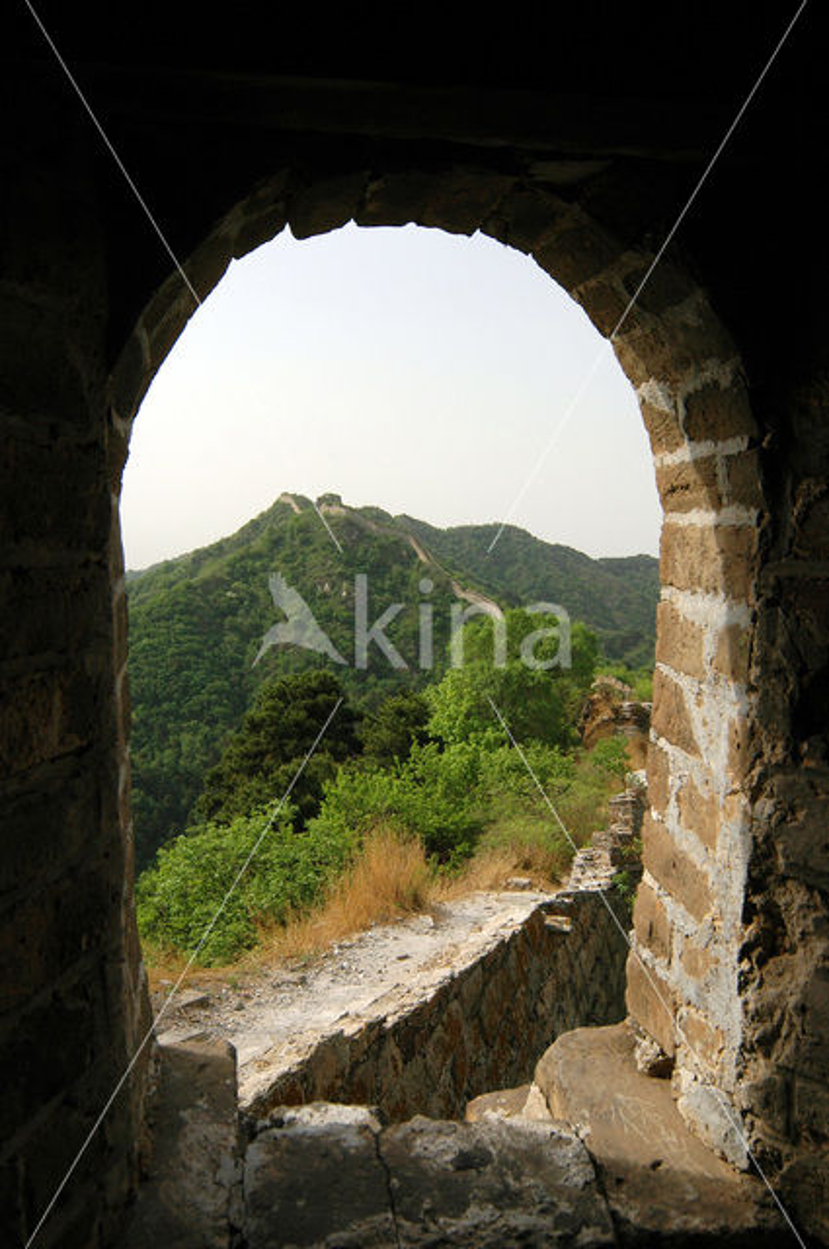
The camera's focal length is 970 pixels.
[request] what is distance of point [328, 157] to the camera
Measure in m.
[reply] 1.45
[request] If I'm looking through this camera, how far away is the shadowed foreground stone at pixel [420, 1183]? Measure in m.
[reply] 1.58
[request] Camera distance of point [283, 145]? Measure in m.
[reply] 1.43
